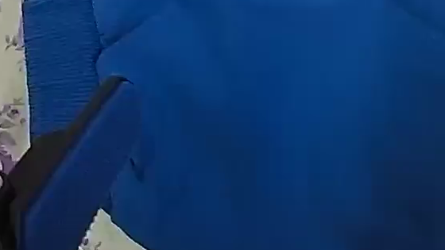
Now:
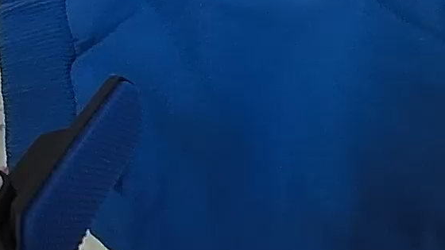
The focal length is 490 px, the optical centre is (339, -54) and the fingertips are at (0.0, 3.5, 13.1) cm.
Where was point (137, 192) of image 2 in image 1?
[158, 182]
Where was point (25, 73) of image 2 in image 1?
[51, 66]
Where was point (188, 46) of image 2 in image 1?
[212, 41]
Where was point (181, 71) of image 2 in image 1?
[201, 66]
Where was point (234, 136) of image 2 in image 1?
[253, 129]
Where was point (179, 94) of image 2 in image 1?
[198, 88]
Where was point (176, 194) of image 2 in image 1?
[198, 184]
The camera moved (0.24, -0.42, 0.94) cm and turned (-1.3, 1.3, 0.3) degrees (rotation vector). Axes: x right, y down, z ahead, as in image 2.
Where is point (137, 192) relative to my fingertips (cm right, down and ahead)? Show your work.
Same point in image 1: (158, 182)
Lens distortion: too large to triangulate
Depth by eye ≈ 15.0 cm
Right of the camera ≈ -7.3 cm
Down from the camera ≈ 8.9 cm
From the fingertips = (right, down, depth) − fingertips = (-7.3, 8.9, 15.0) − (0.0, 3.5, 13.1) = (-7.3, 5.4, 1.9) cm
Between the fingers? no
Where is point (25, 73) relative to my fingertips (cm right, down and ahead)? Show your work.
Same point in image 1: (51, 66)
Lens distortion: too large to triangulate
Depth by eye ≈ 15.3 cm
Right of the camera ≈ -11.9 cm
Down from the camera ≈ 4.8 cm
From the fingertips = (right, down, depth) − fingertips = (-11.9, 4.8, 15.3) − (0.0, 3.5, 13.1) = (-11.9, 1.3, 2.2) cm
Between the fingers? no
